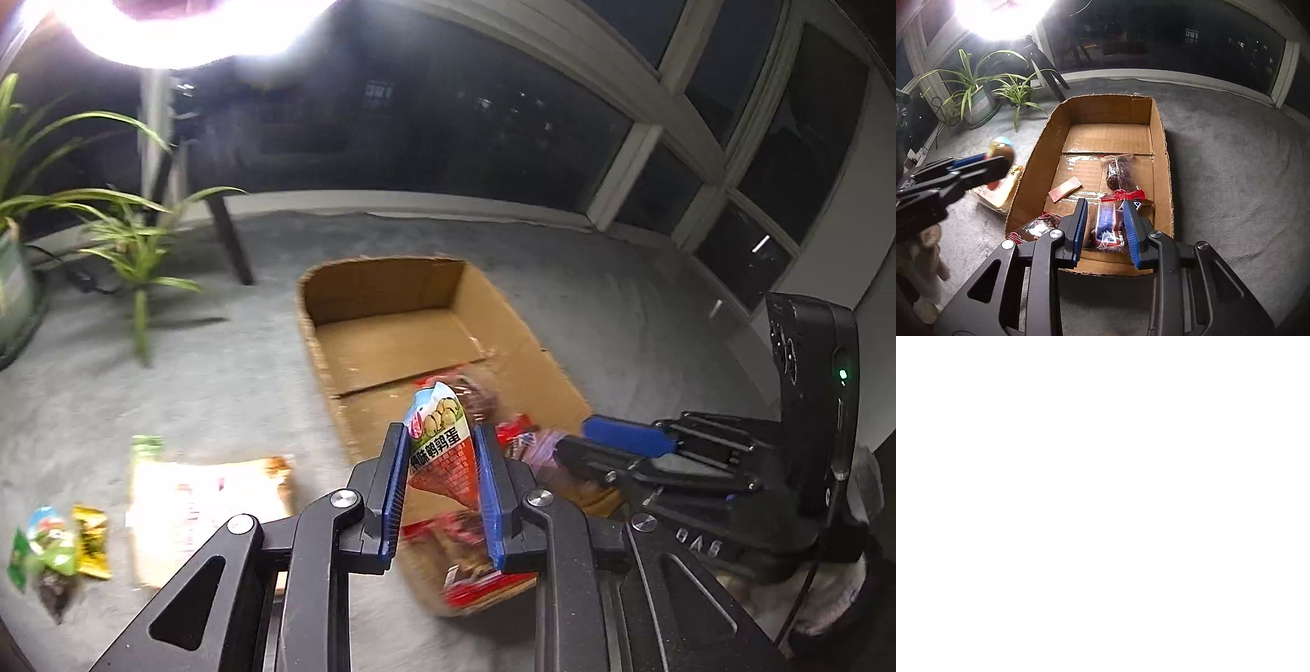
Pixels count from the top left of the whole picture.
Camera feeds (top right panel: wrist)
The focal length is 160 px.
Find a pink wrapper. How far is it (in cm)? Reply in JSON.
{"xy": [1065, 193], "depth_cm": 22.4}
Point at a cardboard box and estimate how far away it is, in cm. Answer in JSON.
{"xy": [1159, 144], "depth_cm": 20.7}
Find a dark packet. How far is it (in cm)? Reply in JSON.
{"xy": [1037, 228], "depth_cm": 14.5}
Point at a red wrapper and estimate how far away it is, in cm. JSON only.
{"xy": [1124, 195], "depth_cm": 19.0}
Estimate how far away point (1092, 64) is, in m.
0.429
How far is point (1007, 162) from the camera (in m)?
0.112
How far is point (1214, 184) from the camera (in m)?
0.206
